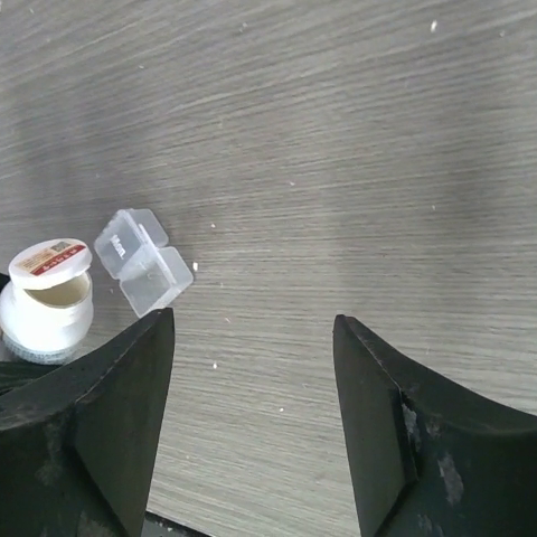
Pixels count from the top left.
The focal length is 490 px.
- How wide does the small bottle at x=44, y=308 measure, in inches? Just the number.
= 1.9
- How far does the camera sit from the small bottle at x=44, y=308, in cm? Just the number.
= 24.1
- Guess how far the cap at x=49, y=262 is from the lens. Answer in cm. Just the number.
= 24.1
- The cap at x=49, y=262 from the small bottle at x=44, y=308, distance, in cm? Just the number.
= 2.3
